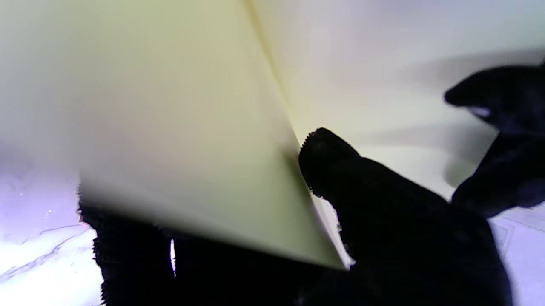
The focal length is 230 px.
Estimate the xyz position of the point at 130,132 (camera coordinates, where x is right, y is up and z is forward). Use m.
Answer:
(-0.057, 0.010, 0.098)

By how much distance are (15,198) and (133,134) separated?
0.192 feet

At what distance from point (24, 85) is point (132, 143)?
4.4 cm

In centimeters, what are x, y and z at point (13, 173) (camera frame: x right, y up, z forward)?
(-10.5, -0.7, 9.4)

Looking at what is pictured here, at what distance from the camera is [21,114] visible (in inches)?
3.54

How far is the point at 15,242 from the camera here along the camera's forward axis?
0.104 meters

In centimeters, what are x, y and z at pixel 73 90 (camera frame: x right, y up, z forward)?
(-8.0, 2.7, 9.5)

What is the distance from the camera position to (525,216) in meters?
0.425

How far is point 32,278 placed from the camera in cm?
11.6

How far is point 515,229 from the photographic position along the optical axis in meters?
0.424

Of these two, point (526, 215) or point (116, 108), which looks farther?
point (526, 215)

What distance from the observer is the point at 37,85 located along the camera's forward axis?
0.090 m

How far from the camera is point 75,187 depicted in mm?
118

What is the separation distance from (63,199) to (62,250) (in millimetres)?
32

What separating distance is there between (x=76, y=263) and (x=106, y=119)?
0.098m

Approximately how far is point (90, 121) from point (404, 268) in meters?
0.123

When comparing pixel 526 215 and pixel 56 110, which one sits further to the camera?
pixel 526 215

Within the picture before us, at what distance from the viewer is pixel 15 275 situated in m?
0.109

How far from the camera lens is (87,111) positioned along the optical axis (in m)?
0.098
